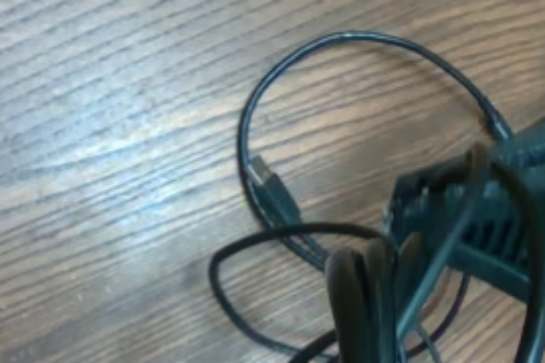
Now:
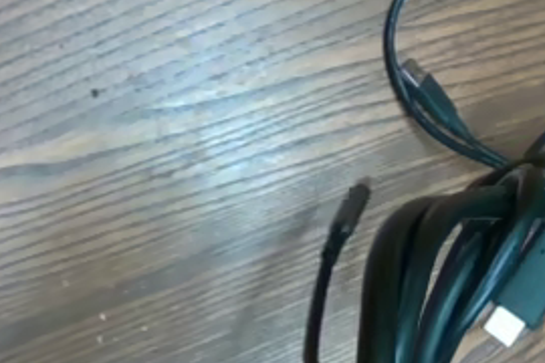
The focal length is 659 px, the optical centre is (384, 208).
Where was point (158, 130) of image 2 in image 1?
[39, 190]
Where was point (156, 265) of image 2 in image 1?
[45, 328]
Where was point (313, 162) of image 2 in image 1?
[204, 210]
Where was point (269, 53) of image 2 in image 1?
[151, 105]
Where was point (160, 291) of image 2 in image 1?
[51, 355]
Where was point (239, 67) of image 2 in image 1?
[120, 121]
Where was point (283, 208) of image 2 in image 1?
[177, 259]
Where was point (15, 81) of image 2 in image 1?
out of view
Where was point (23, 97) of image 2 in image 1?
out of view
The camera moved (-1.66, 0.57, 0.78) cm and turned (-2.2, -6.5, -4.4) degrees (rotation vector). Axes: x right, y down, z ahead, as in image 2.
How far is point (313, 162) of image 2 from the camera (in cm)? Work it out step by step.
Match in image 1: (204, 210)
Lens distortion: small
With the camera's turn undone = (204, 210) rotated by (2.2, 6.5, 4.4) degrees = (283, 174)
Parallax in x = 283 - 313 = -30 px
Pixels from centre = 283 - 384 = -101 px
Depth = (focal length * move right - pixels from centre * move ahead) / parallax = (659 * (-1.66) - (-101) * 0.78) / (-30) = (-1093.94 - (-78.78)) / (-30) = -1015.16 / (-30) = 33.8 cm
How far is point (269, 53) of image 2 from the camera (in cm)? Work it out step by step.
Match in image 1: (151, 105)
Lens distortion: small
With the camera's turn undone = (151, 105) rotated by (2.2, 6.5, 4.4) degrees = (240, 68)
Parallax in x = 240 - 269 = -29 px
Pixels from centre = 240 - 384 = -144 px
Depth = (focal length * move right - pixels from centre * move ahead) / parallax = (659 * (-1.66) - (-144) * 0.78) / (-29) = (-1093.94 - (-112.32)) / (-29) = -981.62 / (-29) = 33.8 cm
